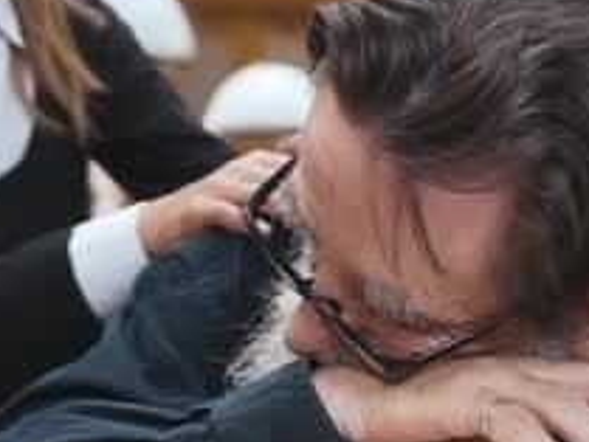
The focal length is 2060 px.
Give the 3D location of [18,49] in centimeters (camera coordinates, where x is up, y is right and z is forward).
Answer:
(15, -24, 179)

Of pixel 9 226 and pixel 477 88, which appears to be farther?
pixel 9 226

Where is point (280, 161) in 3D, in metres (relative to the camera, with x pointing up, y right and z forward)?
(0.04, -0.01, 1.42)

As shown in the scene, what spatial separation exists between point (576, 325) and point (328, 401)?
0.16 metres

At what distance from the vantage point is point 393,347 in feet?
3.83

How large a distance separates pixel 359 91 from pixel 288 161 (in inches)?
8.8

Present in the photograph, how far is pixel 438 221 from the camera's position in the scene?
43.2 inches

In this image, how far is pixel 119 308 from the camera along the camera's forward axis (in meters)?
1.44

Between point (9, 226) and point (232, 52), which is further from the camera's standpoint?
point (232, 52)

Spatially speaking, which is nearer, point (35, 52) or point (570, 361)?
point (570, 361)

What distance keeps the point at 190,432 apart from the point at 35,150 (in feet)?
2.17

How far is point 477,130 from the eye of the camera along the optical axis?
1.08 m

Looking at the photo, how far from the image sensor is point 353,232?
1.12 m

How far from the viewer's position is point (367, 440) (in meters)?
1.13

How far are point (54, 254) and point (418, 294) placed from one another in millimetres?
426

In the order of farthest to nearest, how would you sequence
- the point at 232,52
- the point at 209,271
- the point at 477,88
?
the point at 232,52 > the point at 209,271 > the point at 477,88

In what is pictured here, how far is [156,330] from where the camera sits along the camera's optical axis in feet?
4.46

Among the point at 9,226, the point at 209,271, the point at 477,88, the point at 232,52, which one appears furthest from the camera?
the point at 232,52

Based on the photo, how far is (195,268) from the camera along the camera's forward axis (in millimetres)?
1415

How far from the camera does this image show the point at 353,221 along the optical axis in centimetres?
112

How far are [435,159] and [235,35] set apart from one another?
12273 mm

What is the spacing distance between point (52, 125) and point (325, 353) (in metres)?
0.63

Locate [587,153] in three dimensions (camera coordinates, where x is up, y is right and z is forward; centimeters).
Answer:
(4, 16, 110)
